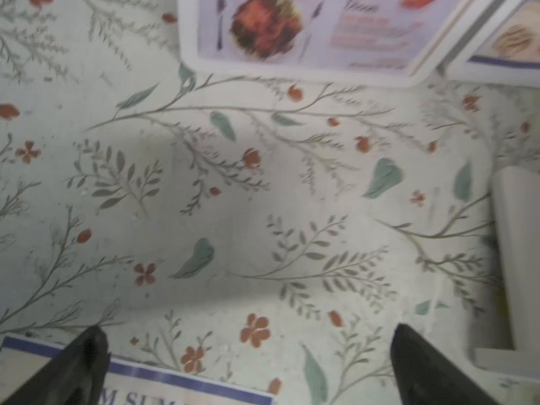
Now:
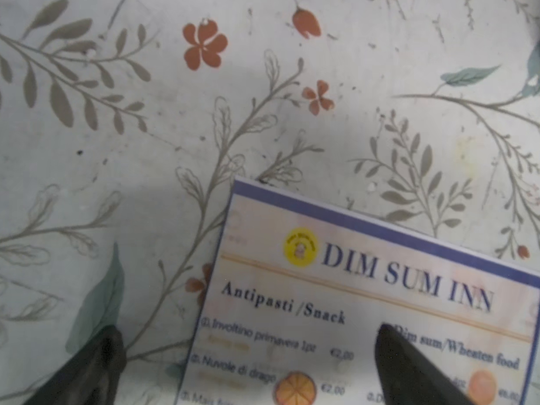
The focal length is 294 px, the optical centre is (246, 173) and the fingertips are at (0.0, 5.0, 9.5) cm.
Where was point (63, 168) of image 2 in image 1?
out of view
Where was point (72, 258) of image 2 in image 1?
out of view
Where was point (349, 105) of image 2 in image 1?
[52, 148]
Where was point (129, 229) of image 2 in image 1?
out of view
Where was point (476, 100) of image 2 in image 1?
[147, 109]
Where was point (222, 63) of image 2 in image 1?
out of view
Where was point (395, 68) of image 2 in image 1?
[80, 113]
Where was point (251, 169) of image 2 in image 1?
out of view
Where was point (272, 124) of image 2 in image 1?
out of view
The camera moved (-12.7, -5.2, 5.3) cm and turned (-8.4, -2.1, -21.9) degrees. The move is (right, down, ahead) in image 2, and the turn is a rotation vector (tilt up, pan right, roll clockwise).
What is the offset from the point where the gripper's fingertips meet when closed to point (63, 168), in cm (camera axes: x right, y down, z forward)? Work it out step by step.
Same point in image 1: out of view, so can't triangulate
Depth by eye: about 9.6 cm
Right of the camera = (x - centre x) * depth / focal length = (63 - 246) * 9.6 / 294 = -6.0 cm
Down from the camera = (y - centre y) * depth / focal length = (168 - 173) * 9.6 / 294 = -0.2 cm
From the fingertips = (right, down, depth) - fingertips = (-6.0, -0.2, 9.6) - (0.0, 5.0, 9.5) = (-6.0, -5.2, 0.1) cm
Between the fingers? no
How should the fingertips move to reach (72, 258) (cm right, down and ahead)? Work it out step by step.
Same point in image 1: out of view, so can't triangulate
Depth by eye: about 9.6 cm
Right of the camera: about -5.7 cm
Down from the camera: about 2.6 cm
From the fingertips = (right, down, depth) - fingertips = (-5.7, 2.6, 9.6) - (0.0, 5.0, 9.5) = (-5.7, -2.4, 0.1) cm
Between the fingers? no
